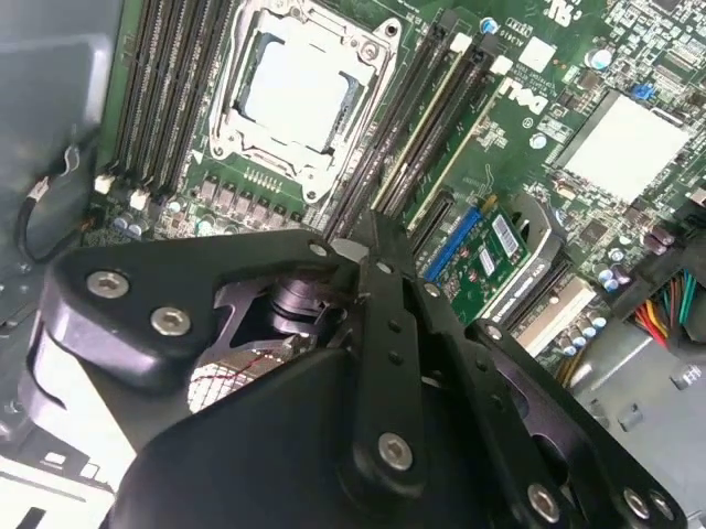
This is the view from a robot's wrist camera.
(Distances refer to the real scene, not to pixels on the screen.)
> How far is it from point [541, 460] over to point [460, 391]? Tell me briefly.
approx 1.9 cm
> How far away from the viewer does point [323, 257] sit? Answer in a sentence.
It's 12.1 cm away.
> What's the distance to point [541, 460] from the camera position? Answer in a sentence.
The depth is 7.6 cm.
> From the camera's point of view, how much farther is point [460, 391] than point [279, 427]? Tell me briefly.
Around 2.1 cm deeper.
